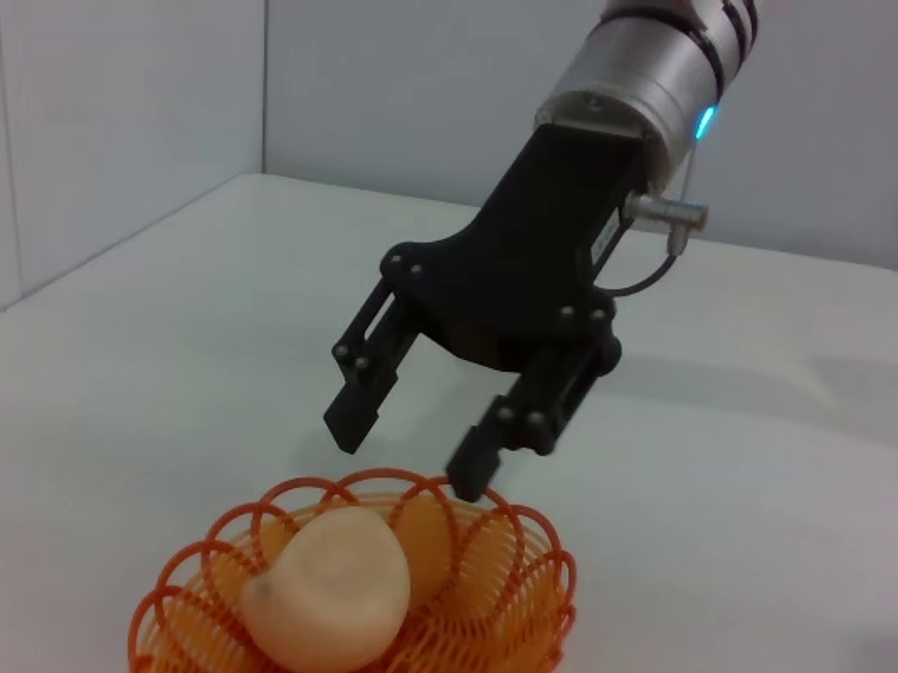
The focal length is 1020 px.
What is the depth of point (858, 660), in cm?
41.4
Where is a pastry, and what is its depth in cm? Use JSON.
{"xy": [328, 593], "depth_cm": 36.4}
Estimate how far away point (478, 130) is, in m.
0.888
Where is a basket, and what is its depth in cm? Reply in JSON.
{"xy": [503, 665], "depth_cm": 37.3}
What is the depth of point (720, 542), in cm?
48.1
